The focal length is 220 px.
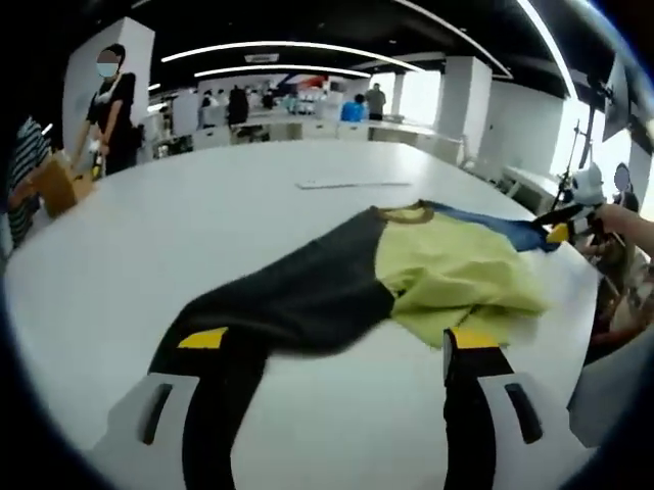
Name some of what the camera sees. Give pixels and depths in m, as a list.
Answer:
- grey sleeve [296, 296]: 0.207 m
- white counter [204, 225]: 0.310 m

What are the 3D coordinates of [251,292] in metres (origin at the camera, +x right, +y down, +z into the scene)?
(-0.084, 0.050, 0.200)

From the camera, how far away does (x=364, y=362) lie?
161 millimetres

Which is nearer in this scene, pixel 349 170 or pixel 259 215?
pixel 259 215

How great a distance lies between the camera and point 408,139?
105.43 inches

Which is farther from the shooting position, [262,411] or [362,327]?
[362,327]

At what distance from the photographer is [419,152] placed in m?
0.97

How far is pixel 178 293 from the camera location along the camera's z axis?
0.644 ft

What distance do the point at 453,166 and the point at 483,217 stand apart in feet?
1.77

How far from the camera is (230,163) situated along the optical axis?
1.969 feet

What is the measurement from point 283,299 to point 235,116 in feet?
7.37

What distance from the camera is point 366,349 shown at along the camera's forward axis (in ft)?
0.56

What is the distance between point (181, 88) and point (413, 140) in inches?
228.56

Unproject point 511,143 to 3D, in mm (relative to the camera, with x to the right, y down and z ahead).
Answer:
(3468, -1947, 2911)

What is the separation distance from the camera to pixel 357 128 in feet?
7.32

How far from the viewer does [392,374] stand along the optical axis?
5.98 inches

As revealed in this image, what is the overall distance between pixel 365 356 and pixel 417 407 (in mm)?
65

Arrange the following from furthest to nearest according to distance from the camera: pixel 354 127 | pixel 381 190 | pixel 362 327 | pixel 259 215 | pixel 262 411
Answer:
pixel 354 127, pixel 381 190, pixel 259 215, pixel 362 327, pixel 262 411
